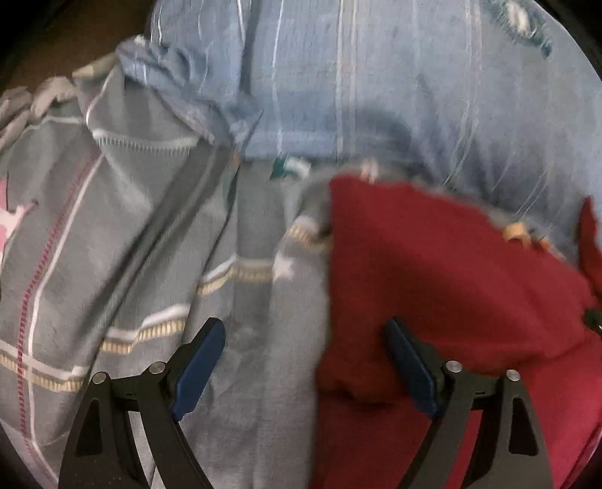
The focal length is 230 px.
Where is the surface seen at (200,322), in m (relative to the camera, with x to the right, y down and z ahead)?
(-0.063, 0.043, 0.134)

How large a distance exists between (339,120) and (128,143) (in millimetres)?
217

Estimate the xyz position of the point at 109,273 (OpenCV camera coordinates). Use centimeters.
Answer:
(-13.0, 1.3, 12.1)

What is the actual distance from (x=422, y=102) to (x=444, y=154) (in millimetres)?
67

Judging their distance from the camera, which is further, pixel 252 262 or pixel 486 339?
pixel 252 262

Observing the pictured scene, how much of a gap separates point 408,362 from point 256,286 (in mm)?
105

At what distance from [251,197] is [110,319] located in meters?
0.163

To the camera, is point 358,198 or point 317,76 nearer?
point 358,198

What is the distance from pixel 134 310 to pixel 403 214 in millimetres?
195

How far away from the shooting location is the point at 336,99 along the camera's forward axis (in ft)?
0.701

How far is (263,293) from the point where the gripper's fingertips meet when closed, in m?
0.031

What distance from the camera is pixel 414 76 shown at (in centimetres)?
17.5

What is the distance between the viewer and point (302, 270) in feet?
0.430

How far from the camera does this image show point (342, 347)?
104 mm

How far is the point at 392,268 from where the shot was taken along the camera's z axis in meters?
0.119

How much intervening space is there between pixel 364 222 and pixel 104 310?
0.181 m

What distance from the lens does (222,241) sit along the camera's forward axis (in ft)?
0.588

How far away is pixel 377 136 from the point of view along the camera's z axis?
0.231m

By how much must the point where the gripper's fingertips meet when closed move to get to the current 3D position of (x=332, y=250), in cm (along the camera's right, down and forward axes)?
(1.9, -3.6, 1.0)

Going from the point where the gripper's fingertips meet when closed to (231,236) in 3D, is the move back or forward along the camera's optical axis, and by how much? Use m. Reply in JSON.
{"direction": "forward", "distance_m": 0.053}

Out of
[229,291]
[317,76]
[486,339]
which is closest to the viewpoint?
[486,339]

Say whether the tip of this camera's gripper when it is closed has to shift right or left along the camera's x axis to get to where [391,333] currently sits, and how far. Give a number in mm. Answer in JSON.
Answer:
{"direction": "right", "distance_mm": 41}

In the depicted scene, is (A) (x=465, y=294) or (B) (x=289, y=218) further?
(B) (x=289, y=218)

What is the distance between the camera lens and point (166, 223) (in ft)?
0.561

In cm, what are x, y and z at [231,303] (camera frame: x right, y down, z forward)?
(-4.4, 3.2, 14.3)

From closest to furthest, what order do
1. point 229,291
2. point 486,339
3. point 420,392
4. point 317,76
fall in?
point 420,392 < point 486,339 < point 229,291 < point 317,76

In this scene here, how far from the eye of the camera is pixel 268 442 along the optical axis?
0.080 m
